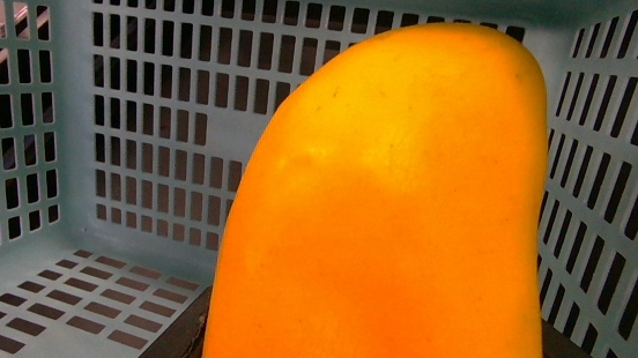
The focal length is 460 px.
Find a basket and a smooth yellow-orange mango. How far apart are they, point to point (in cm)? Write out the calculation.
Basket: pixel (120, 50), depth: about 31.2 cm
Smooth yellow-orange mango: pixel (372, 340), depth: about 6.4 cm
Gap in the image plane: about 17.9 cm
Depth gap = 31.2 - 6.4 = 24.8 cm
Total distance = sqrt(gap in the image plane^2 + depth gap^2) = sqrt(17.9^2 + 24.8^2) = 30.6 cm
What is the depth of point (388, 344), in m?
0.064
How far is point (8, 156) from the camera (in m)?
0.306
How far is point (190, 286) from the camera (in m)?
0.334
